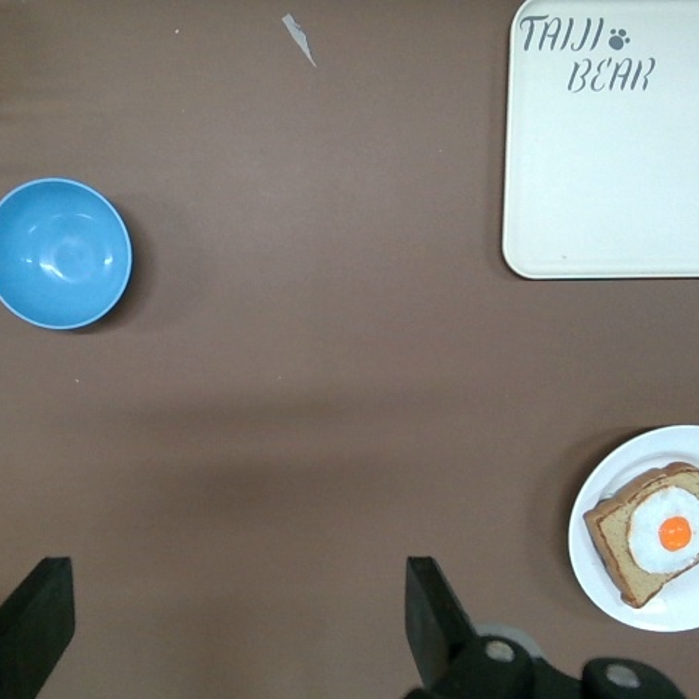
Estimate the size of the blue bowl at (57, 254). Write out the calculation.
True size ≈ 13.2 cm
Edge pixels: (2, 199), (110, 307)
Apparent size = √((110 - 2)² + (307 - 199)²) = 153 px
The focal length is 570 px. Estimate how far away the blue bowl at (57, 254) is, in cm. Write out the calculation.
Depth = focal length · true size / apparent size = 570 · 13.2 / 153 = 49.2 cm
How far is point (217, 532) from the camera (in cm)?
59.2
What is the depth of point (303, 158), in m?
0.545
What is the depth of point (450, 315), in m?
0.566
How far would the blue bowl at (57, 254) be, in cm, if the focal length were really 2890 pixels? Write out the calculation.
Depth = focal length · true size / apparent size = 2890 · 13.2 / 153 = 249.3 cm
